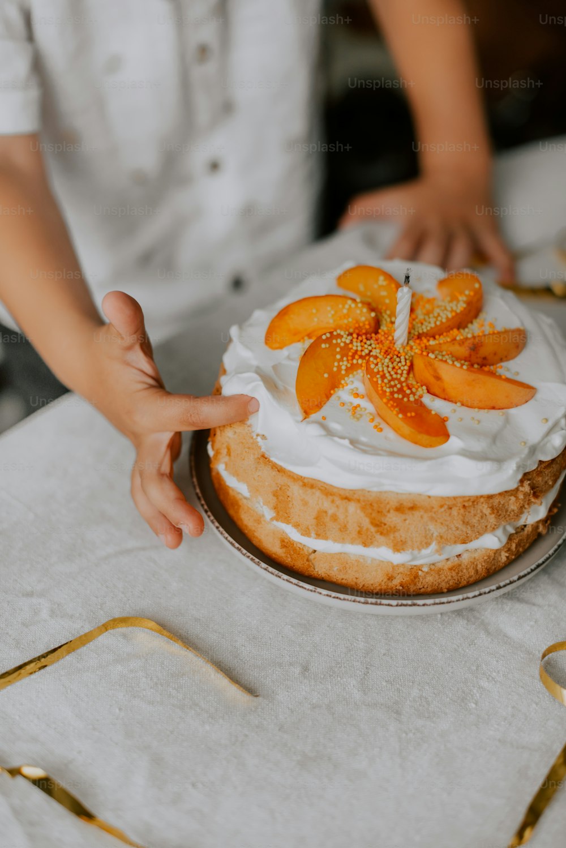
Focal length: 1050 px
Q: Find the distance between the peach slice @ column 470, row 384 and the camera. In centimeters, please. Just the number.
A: 55.5
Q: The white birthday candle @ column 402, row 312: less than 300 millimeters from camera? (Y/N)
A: N
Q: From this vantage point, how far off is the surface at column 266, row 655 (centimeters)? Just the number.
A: 55.1
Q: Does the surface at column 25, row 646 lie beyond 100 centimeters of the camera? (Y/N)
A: N
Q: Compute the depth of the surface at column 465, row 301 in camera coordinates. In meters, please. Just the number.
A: 0.612
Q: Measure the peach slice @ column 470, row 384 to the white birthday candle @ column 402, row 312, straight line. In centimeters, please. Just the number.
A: 5.2
